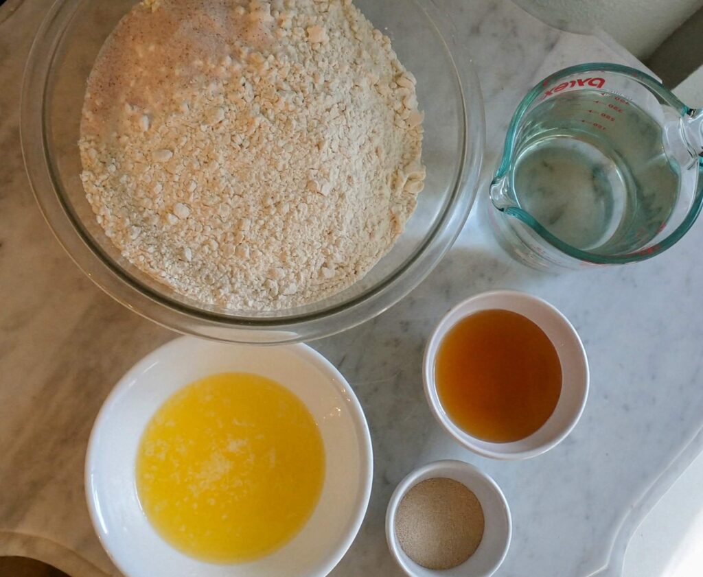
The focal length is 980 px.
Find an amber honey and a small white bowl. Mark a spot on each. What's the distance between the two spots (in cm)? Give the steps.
Amber honey: at (498, 375), depth ~ 61.2 cm
Small white bowl: at (566, 359), depth ~ 60.3 cm
Offset in the image plane ~ 4.2 cm
Depth offset = 61.2 - 60.3 = 0.9 cm
Straight-line distance = sqrt(offset in the image plane**2 + depth offset**2) = sqrt(4.2**2 + 0.9**2) = 4.3 cm
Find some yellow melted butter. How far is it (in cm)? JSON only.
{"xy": [231, 468], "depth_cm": 60.1}
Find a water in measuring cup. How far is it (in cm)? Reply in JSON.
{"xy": [594, 171], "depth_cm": 61.6}
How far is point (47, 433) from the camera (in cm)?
59.4
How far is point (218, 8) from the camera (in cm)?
52.1
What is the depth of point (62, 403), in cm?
59.6
